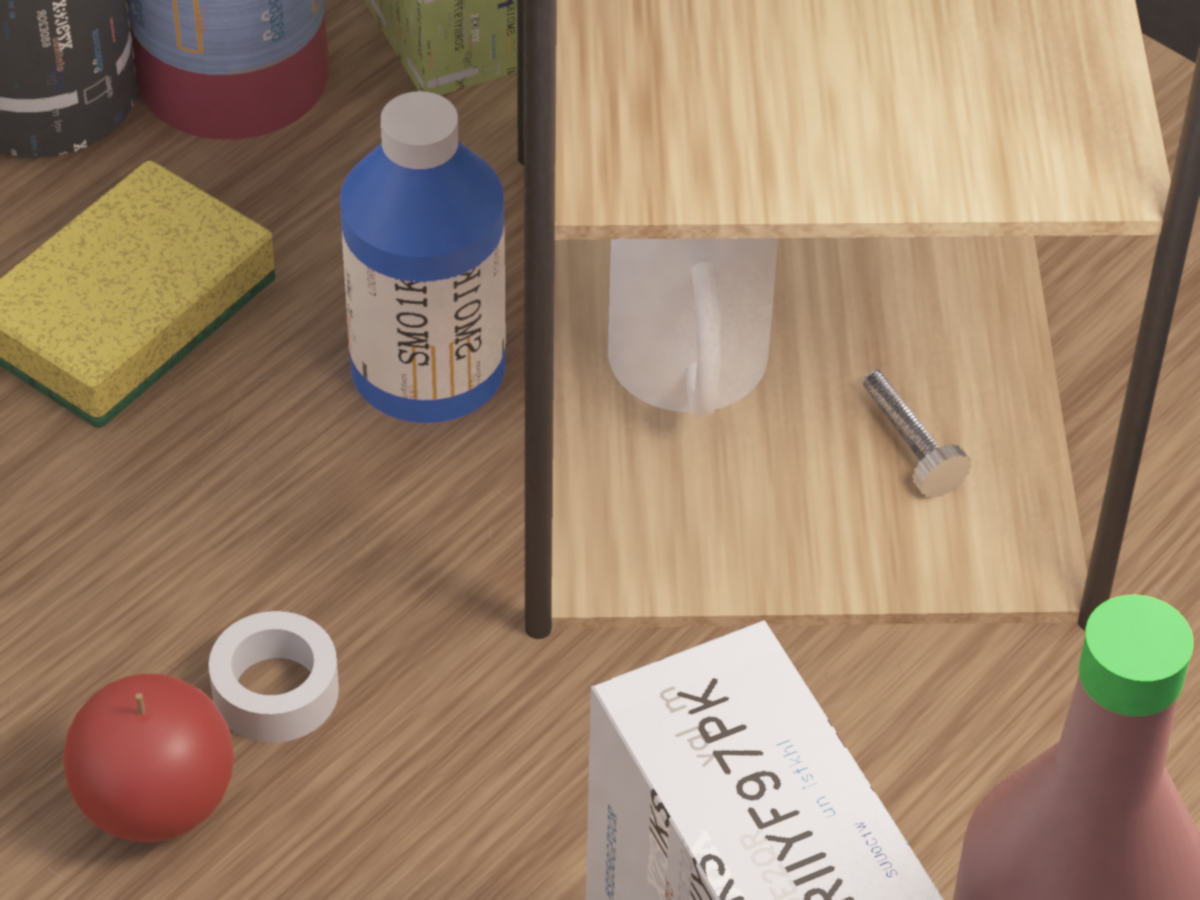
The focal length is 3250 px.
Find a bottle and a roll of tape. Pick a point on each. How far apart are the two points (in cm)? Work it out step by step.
Bottle: pixel (424, 267), depth ≈ 128.4 cm
Roll of tape: pixel (268, 644), depth ≈ 126.9 cm
Gap across the image ≈ 16.0 cm
Depth gap = 128.4 - 126.9 = 1.5 cm
Distance = sqrt(gap across the image^2 + depth gap^2) = sqrt(16.0^2 + 1.5^2) = 16.1 cm
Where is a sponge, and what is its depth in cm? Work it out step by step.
Position in the image: (128, 292)
Edge pixels: (21, 379), (224, 204)
Apparent size = sqrt((224 - 21)^2 + (379 - 204)^2) = 268 px
Physical size ≈ 11.6 cm
Depth = focal length * physical size / apparent size = 3250 * 11.6 / 268 = 140.7 cm
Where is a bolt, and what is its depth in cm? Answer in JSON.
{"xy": [933, 459], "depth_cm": 131.0}
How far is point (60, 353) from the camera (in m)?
1.339
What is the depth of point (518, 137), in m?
1.445
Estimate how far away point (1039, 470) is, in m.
1.336
